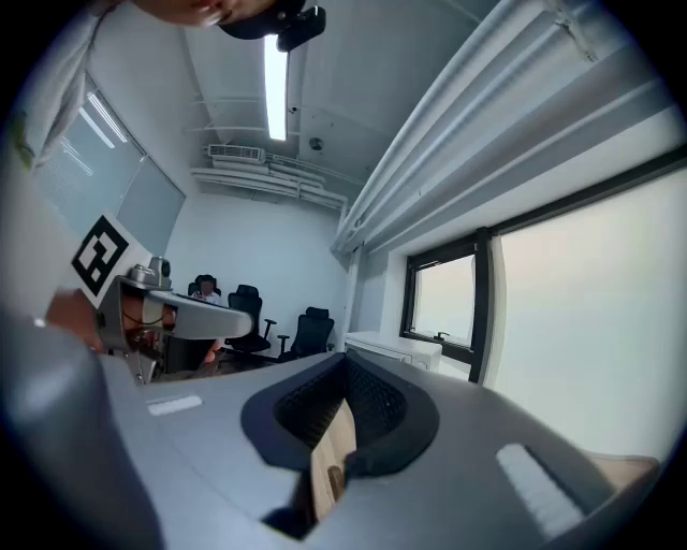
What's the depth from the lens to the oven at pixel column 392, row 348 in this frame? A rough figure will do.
60 cm.
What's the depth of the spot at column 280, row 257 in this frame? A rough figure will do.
247 cm.
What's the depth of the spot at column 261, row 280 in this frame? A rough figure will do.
233 cm.
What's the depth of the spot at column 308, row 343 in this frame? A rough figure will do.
204 cm.
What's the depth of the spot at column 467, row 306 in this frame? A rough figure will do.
105 cm.
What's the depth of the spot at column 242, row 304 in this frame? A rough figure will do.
205 cm.
